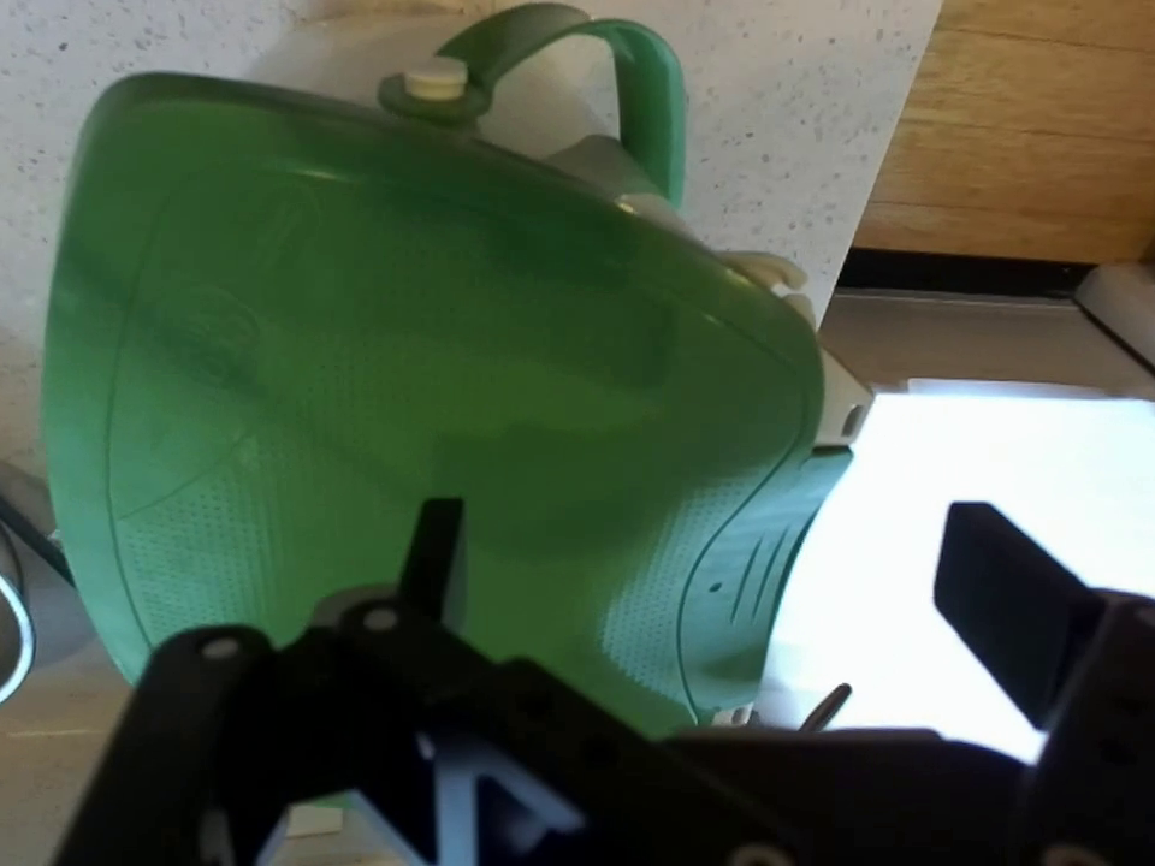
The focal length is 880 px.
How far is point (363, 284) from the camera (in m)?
0.192
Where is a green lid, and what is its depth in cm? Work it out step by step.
Position in the image: (374, 326)
Edges: (46, 364), (810, 445)
Size in pixels = sqrt((810 - 46)^2 + (445 - 364)^2) = 768 px
Physical size: about 18.9 cm
Distance from the camera = focal length * physical size / size in pixels = 880 * 18.9 / 768 = 21.7 cm
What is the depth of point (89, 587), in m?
0.253
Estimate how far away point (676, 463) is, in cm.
22.9
